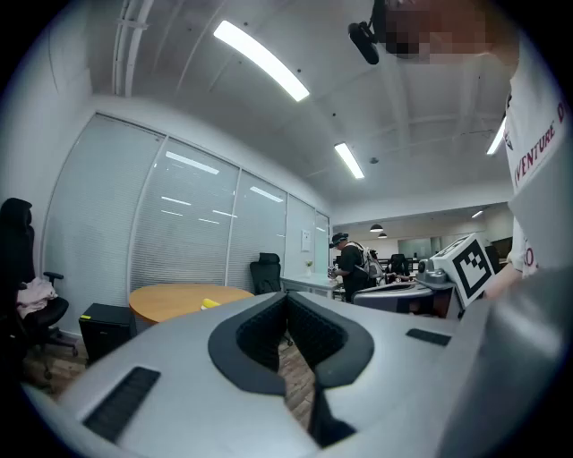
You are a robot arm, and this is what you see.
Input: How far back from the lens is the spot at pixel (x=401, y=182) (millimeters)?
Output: Approximately 3061 millimeters
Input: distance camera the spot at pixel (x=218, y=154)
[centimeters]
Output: Approximately 159.0 centimeters
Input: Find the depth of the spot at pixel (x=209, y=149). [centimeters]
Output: Approximately 149.6 centimeters
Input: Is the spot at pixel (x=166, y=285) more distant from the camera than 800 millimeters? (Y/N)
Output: Y
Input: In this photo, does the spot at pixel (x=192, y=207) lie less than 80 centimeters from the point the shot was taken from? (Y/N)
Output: N
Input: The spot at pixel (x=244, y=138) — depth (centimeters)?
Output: Approximately 196.6 centimeters
